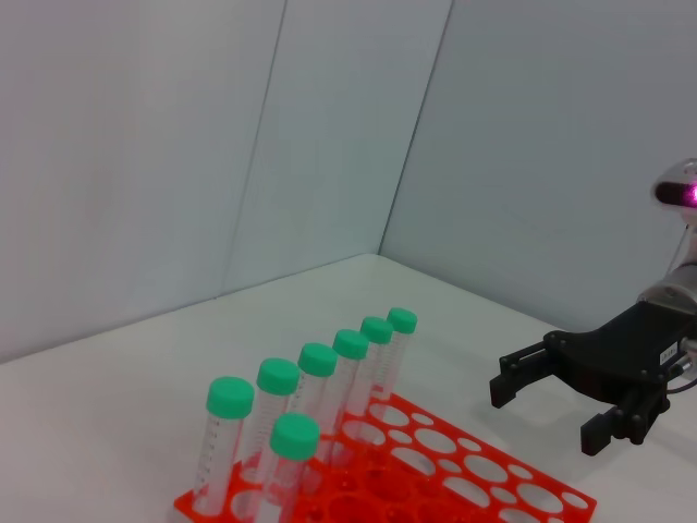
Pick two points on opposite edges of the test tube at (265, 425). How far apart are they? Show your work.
Physical size ≈ 6.3 cm
Endpoints: (251, 482), (282, 358)
Apparent size = √((282 - 251)² + (482 - 358)²) = 128 px
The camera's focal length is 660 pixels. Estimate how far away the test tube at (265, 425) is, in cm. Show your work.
Distance = focal length · physical size / apparent size = 660 · 6.3 / 128 = 32.5 cm
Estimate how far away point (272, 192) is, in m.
0.713
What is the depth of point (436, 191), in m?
0.989
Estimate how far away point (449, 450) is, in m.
0.467
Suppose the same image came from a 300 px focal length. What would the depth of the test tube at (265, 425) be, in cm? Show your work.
Distance = focal length · physical size / apparent size = 300 · 6.3 / 128 = 14.8 cm
